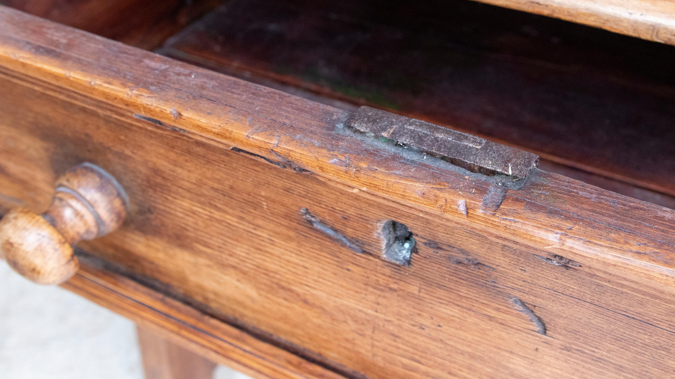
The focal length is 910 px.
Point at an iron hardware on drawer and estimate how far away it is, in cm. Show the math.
Location: (445, 143)
Edge pixels: (350, 116), (535, 165)
Apparent size = √((535 − 350)² + (165 − 116)²) = 191 px
Physical size ≈ 6.8 cm
Distance = focal length × physical size / apparent size = 910 × 6.8 / 191 = 32.4 cm
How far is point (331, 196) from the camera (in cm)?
34.6
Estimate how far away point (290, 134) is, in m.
0.330
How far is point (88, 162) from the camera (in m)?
0.408
